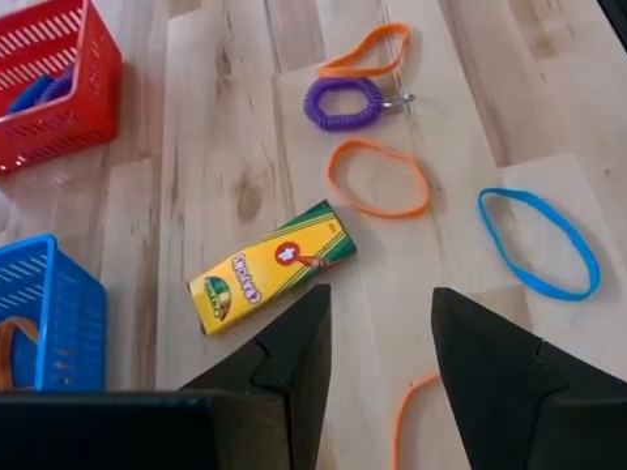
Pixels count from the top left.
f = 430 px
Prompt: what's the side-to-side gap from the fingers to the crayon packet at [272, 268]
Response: 51 mm left

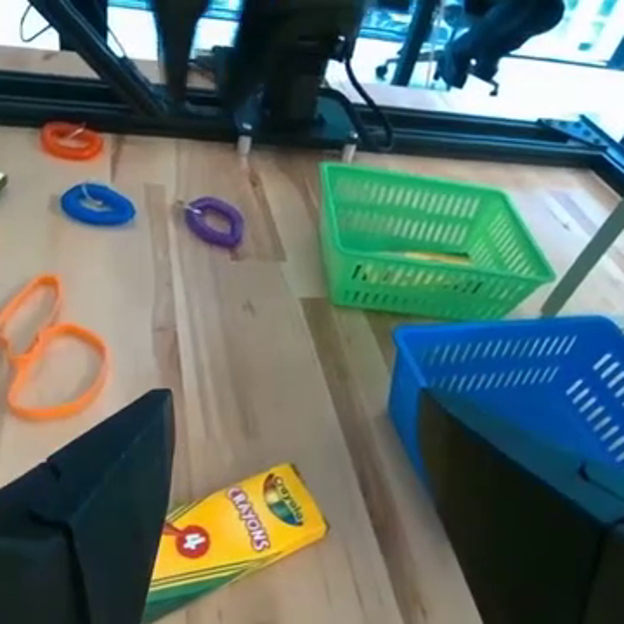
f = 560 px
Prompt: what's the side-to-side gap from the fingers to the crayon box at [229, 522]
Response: 22 mm left

